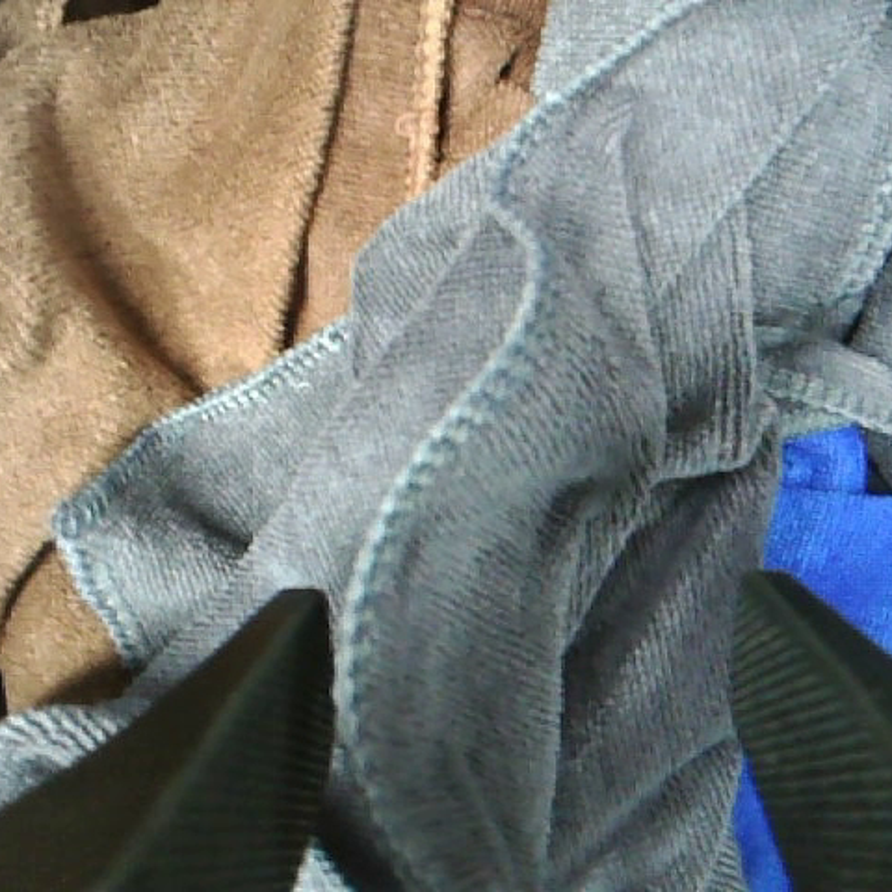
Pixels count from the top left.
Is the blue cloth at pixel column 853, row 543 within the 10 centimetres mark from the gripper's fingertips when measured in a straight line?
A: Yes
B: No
A
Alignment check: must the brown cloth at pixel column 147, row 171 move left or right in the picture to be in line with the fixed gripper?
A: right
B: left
A
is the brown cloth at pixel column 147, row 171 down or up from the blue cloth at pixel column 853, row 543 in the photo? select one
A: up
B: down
A
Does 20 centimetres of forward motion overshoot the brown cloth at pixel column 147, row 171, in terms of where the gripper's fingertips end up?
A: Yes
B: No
A
